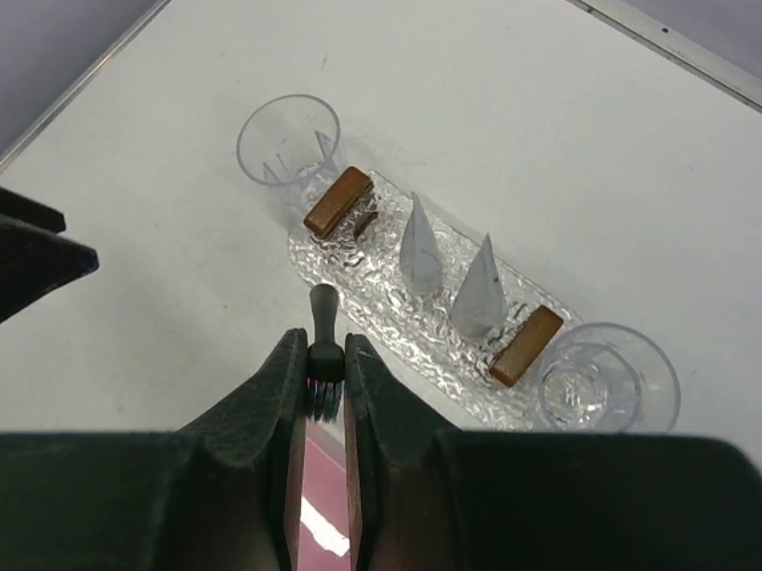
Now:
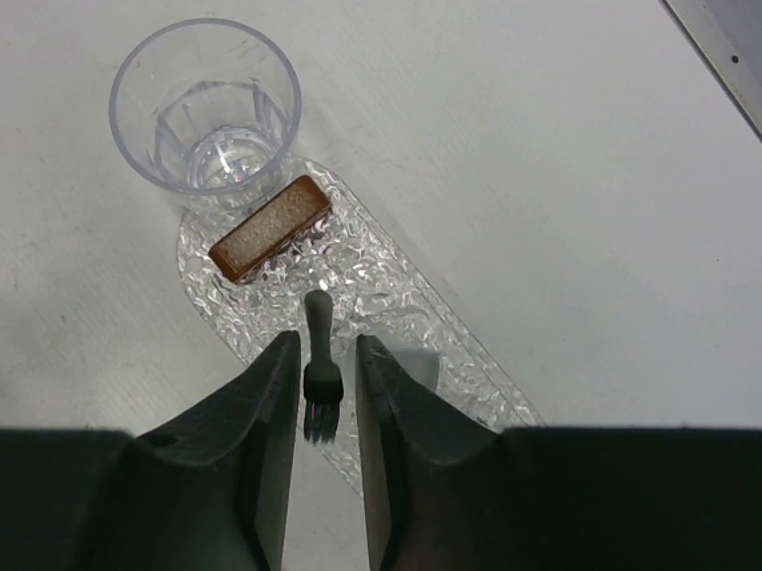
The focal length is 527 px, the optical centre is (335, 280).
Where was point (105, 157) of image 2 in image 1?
[237, 203]
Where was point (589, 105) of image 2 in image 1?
[554, 91]
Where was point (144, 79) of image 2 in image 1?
[253, 138]
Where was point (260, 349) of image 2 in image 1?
[353, 301]
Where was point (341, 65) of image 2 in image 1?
[373, 113]
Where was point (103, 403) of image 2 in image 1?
[256, 356]
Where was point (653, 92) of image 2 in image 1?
[602, 69]
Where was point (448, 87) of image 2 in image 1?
[447, 106]
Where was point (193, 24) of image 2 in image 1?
[274, 101]
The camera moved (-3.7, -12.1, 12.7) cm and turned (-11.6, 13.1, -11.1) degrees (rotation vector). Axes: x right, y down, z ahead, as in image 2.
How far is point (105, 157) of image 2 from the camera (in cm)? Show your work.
In image 1: (237, 203)
Lens distortion: small
Corrected for the turn = (237, 203) rotated by (11.6, -13.1, 11.1) degrees = (126, 46)
Shift in y = 46 − 157 = -111 px
Pixels from centre = 46 − 280 = -234 px
Depth = (focal length × move down − pixels from centre × move ahead) ÷ shift = (527 × (-12.1) − (-234) × 12.7) ÷ (-111) = (-6376.7 − (-2971.8)) ÷ (-111) = -3404.9 ÷ (-111) = 30.7 cm
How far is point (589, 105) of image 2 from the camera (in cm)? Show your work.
In image 1: (554, 91)
Lens distortion: small
Corrected for the turn = (554, 91) rotated by (11.6, -13.1, 11.1) degrees = (478, 17)
Shift in x = 478 − 589 = -111 px
Pixels from centre = 478 − 335 = 143 px
Depth = (focal length × move right − pixels from centre × move ahead) ÷ shift = (527 × (-3.7) − 143 × 12.7) ÷ (-111) = (-1949.9 − 1816.1) ÷ (-111) = -3766 ÷ (-111) = 33.9 cm
